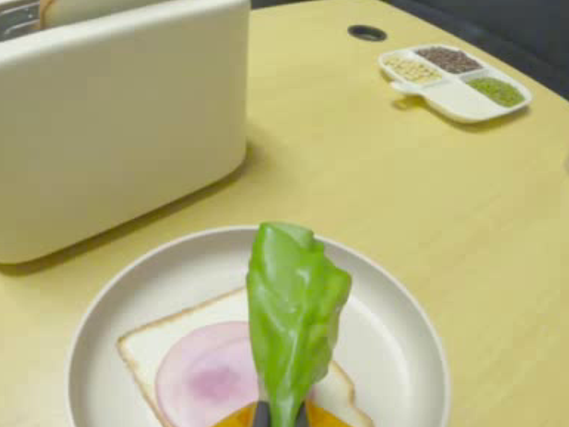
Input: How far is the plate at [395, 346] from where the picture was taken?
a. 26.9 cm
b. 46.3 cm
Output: a
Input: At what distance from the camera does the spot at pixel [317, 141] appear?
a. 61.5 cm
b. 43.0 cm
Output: b
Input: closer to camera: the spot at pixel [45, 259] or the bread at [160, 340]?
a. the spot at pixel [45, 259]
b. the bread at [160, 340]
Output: b
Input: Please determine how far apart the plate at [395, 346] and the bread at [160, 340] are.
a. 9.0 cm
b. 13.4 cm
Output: b
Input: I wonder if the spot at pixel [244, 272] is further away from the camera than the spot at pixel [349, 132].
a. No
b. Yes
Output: a
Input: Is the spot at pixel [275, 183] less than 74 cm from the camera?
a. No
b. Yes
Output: b
